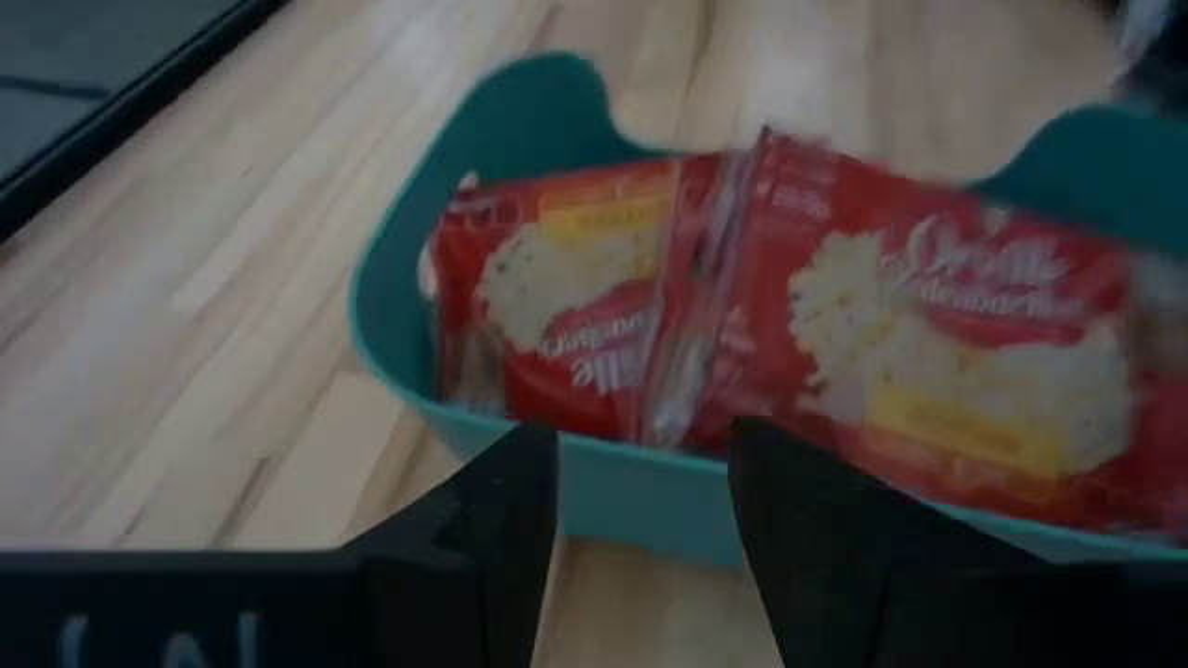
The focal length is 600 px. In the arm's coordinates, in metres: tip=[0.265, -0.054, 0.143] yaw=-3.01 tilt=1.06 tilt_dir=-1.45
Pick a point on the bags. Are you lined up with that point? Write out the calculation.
Bags: pixel (891, 353)
Where the gripper would land, going straight down: (622, 654)
Gap right in the image ~ 0.077 m
Gap up in the image ~ 0.055 m
Image right, in the arm's axes = (cos(yaw), sin(yaw)) = (cos(-3.01), sin(-3.01)) = (-0.991, -0.131)
Image up, in the arm's axes = (-sin(yaw), cos(yaw)) = (0.131, -0.991)
Move = gap right * image right + gap up * image up = 0.077 * (-0.991, -0.131) + 0.055 * (0.131, -0.991) = (-0.069, -0.065) m
New position = tip + move = (0.265, -0.054) + (-0.069, -0.065) = (0.196, -0.119) m
Distance to move = sqrt((-0.069)**2 + (-0.065)**2) = 0.095 m
Lined up (within 0.02 m)? 0.095 >= 0.02, so no
